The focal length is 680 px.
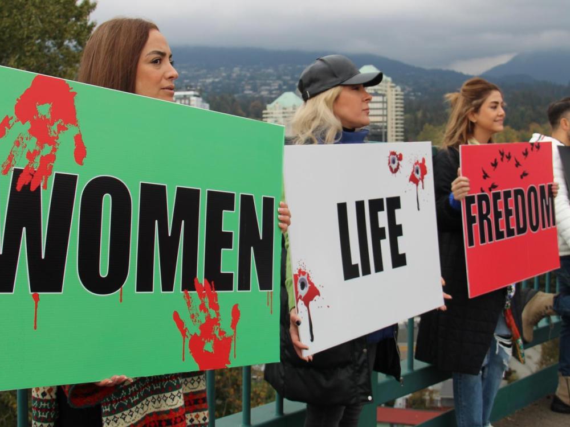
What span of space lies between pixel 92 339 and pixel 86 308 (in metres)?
0.08

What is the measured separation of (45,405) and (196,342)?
1.42ft

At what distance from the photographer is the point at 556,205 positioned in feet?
13.5

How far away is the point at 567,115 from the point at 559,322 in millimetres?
1572

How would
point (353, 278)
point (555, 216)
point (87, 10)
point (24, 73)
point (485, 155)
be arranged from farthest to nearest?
point (87, 10), point (555, 216), point (485, 155), point (353, 278), point (24, 73)

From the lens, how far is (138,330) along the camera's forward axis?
1.81 m

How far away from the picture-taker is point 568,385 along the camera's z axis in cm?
458

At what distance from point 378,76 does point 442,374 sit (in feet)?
6.18

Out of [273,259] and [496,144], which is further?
[496,144]

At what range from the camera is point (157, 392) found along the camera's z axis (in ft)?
6.29

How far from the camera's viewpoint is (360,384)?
2.67 metres

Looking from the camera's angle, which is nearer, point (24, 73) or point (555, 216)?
point (24, 73)

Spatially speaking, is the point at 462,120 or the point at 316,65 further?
the point at 462,120

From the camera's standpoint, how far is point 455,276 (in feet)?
11.4

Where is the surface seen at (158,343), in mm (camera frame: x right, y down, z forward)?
(-340, 351, 1848)

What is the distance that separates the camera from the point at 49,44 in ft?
88.4

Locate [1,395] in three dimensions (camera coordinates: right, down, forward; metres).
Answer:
(-9.17, 5.89, 22.23)

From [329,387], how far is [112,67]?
4.68 ft

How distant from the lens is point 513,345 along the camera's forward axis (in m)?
3.71

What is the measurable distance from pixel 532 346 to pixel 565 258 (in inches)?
36.5

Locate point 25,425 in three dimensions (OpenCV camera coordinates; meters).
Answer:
(-0.79, 0.64, 2.09)

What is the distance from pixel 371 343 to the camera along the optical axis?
2866mm

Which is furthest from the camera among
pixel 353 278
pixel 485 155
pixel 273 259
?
pixel 485 155
